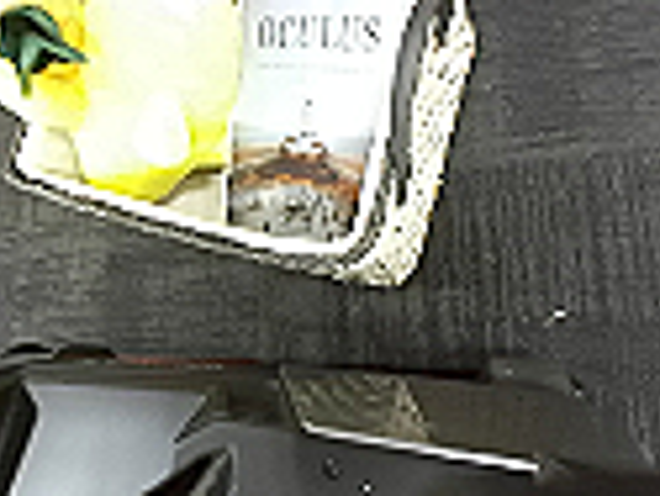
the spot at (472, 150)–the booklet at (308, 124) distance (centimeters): 17.5
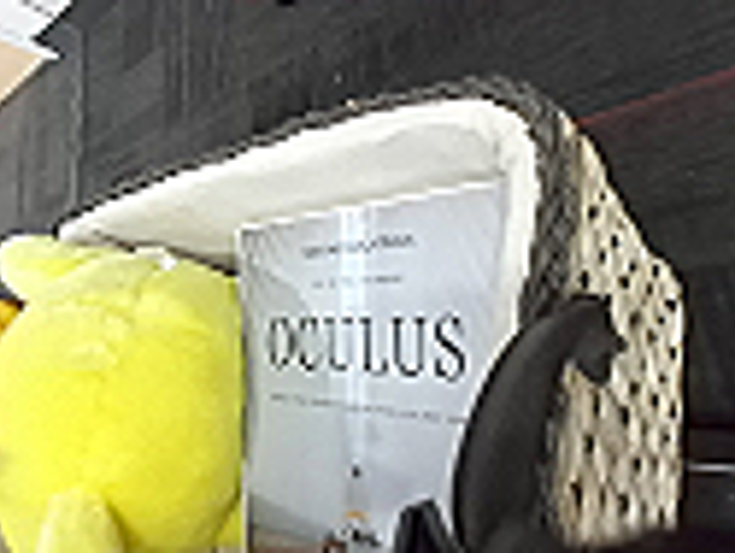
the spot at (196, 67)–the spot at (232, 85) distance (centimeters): 17.9
